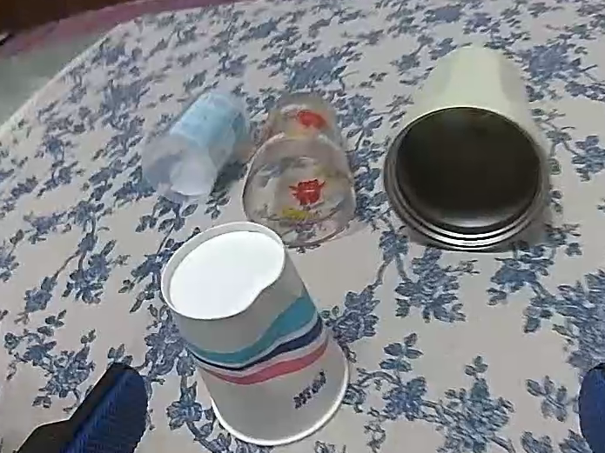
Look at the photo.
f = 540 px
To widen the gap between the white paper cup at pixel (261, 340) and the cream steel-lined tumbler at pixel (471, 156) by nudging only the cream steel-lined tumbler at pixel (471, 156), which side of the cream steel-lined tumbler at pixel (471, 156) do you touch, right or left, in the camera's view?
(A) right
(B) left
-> B
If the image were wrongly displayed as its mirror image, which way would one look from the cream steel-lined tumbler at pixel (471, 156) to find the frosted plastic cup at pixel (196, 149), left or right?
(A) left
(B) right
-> B
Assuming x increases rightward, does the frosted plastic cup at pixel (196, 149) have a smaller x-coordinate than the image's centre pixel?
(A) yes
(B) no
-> A
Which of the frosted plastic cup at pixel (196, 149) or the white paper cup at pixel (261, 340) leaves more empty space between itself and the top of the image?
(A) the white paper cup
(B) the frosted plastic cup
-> A
